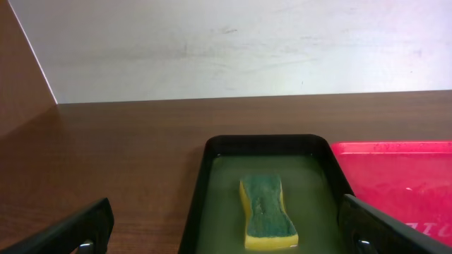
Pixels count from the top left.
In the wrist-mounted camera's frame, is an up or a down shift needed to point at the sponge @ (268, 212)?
Down
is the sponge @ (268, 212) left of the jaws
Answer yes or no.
No
